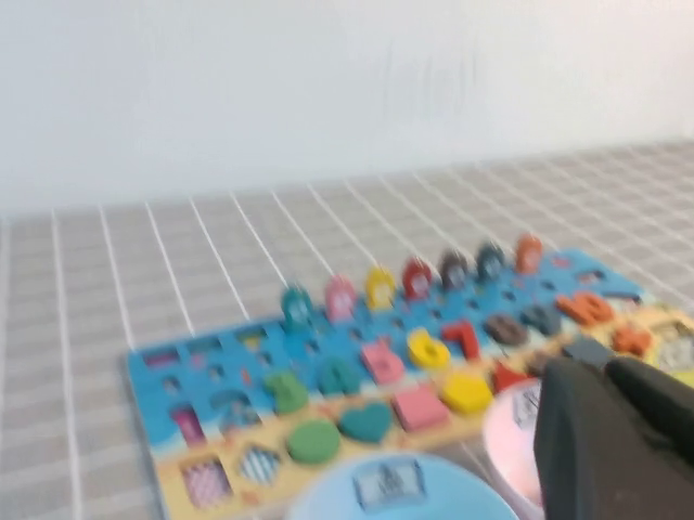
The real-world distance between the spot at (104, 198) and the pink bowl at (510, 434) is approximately 52.5 centimeters.
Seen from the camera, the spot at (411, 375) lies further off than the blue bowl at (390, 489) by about 12.1 centimeters.
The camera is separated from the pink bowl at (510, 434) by 39.9 centimeters.
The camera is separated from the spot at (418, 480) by 36.2 centimeters.
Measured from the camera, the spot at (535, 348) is 52.0 centimeters away.
